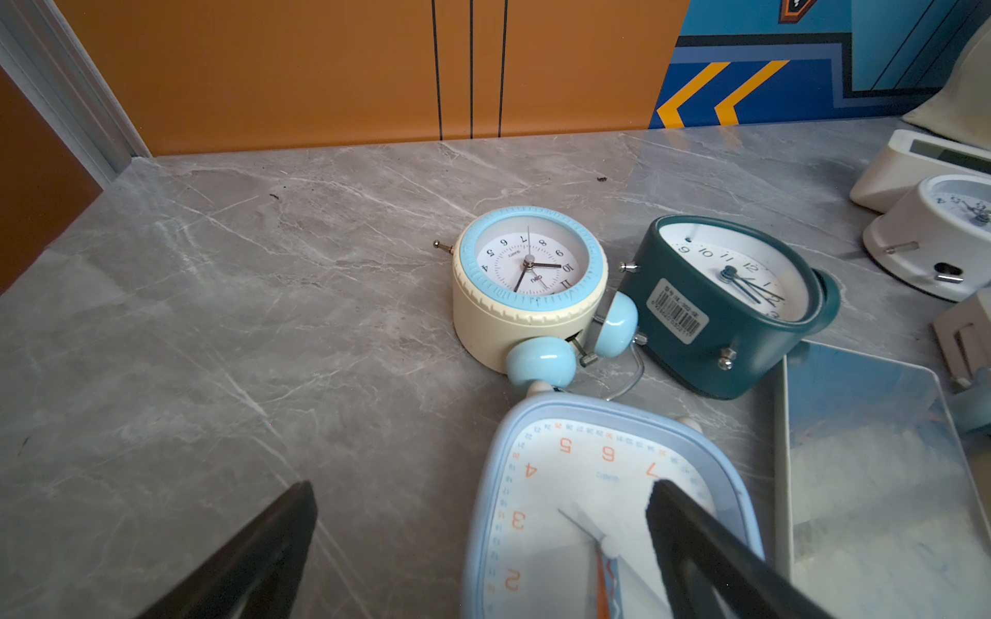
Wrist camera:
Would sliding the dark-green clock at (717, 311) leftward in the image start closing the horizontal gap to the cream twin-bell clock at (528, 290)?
Yes
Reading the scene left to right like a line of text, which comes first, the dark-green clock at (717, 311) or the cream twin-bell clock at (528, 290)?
The cream twin-bell clock
